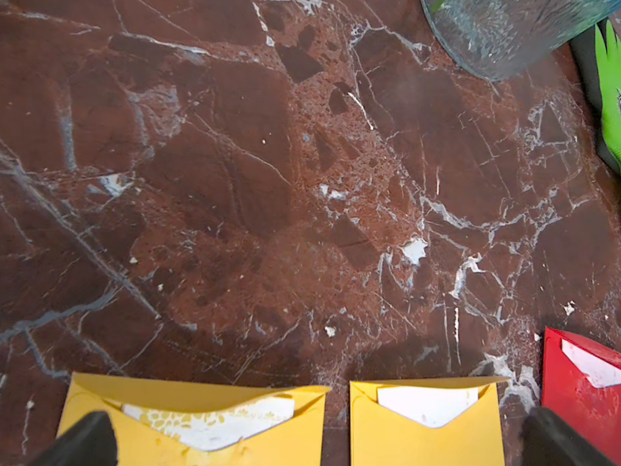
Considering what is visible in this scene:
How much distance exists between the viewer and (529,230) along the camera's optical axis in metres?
0.32

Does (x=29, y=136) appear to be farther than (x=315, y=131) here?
No

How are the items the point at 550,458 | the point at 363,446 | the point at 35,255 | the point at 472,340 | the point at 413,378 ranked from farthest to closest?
the point at 472,340 > the point at 413,378 > the point at 363,446 > the point at 35,255 > the point at 550,458

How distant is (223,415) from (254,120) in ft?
0.45

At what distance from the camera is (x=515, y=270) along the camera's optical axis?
0.30 metres

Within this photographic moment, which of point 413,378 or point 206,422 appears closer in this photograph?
point 206,422

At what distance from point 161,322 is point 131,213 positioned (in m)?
0.05

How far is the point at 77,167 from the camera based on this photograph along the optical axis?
0.18m

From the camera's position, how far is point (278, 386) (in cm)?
19.8

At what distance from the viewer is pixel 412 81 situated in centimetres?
29.2

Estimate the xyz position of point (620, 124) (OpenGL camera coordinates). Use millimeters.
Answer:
(314, 104, -403)

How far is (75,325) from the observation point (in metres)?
0.16

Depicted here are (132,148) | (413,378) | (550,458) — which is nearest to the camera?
(550,458)

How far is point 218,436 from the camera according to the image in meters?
0.18

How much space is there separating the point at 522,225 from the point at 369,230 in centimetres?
14.9

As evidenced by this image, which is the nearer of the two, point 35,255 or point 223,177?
point 35,255

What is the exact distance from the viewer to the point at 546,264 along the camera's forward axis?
322 millimetres

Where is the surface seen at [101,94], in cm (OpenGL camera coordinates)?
(-9.6, 6.0, -18.6)

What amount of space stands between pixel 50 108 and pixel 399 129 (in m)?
0.20

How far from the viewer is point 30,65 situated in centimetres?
17.4

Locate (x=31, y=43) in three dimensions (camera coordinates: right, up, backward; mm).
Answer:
(-122, 78, -176)

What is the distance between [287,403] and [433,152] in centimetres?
18.4
